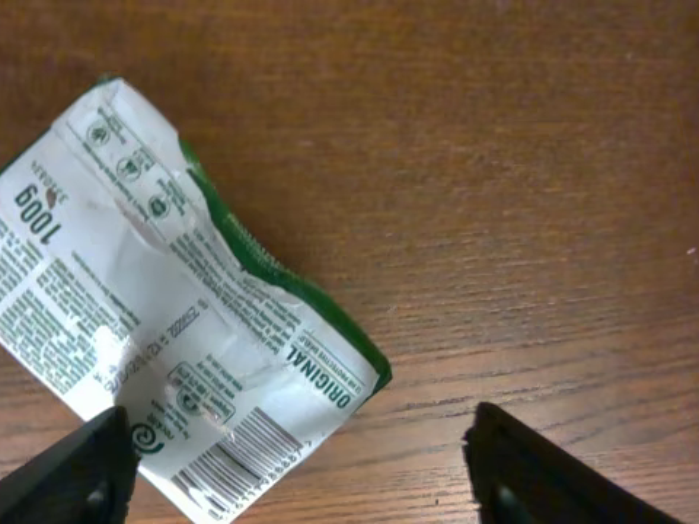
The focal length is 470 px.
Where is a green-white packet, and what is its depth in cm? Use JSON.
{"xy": [95, 256], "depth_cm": 9.0}
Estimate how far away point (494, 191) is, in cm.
13.4
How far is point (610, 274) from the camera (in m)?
0.142
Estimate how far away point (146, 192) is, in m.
0.092
